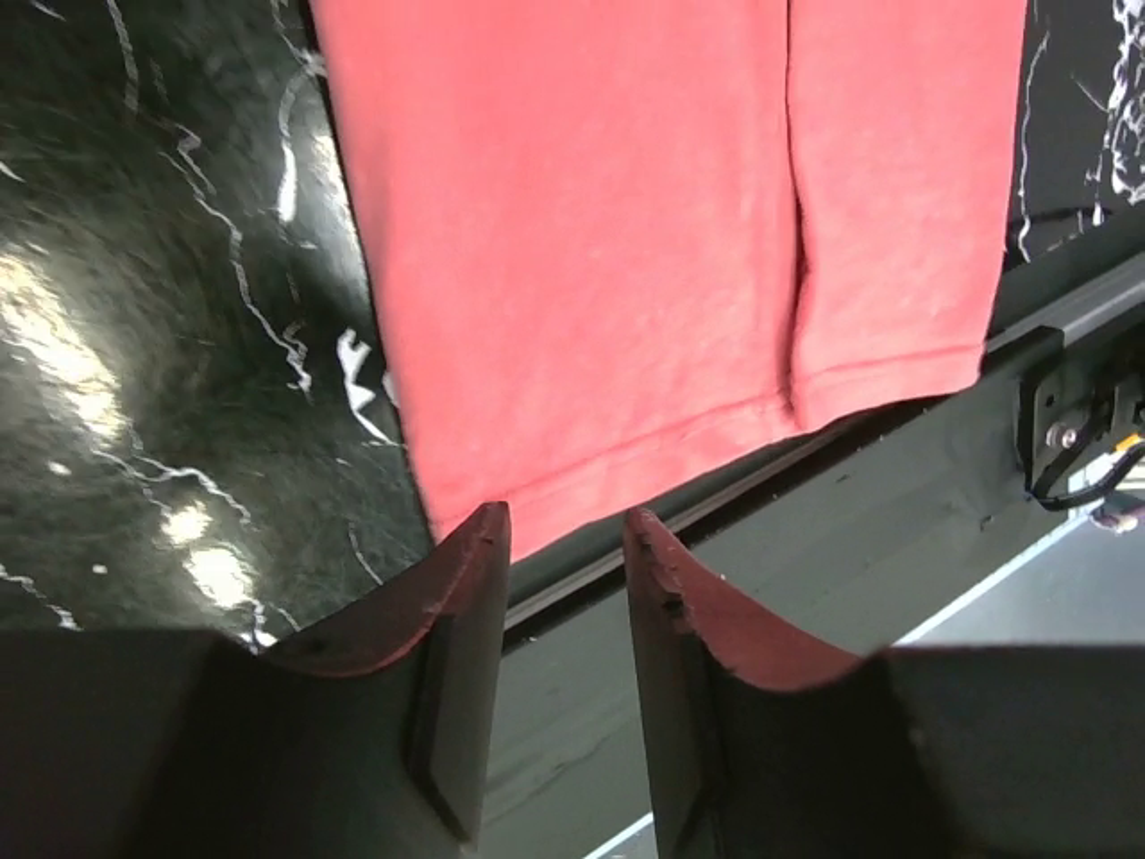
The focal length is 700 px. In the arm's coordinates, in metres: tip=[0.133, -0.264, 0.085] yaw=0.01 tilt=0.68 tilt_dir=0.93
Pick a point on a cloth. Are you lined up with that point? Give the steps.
Cloth: pixel (673, 233)
Where the gripper would land if it went straight down: (464, 427)
Error right in the picture ≈ 0.073 m
Error up in the picture ≈ 0.055 m
Picture right, in the arm's axes = (cos(yaw), sin(yaw)) = (cos(0.01), sin(0.01)) = (1.000, 0.010)
Picture up, in the arm's axes = (-sin(yaw), cos(yaw)) = (-0.010, 1.000)
Move = error right × picture right + error up × picture up = 0.073 × (1.000, 0.010) + 0.055 × (-0.010, 1.000) = (0.072, 0.056) m
Goal = tip + move = (0.133, -0.264) + (0.072, 0.056) = (0.205, -0.208) m
Length of the move = √(0.072² + 0.056²) = 0.091 m
Lined up (within 0.02 m)? 0.091 ≥ 0.02, so no
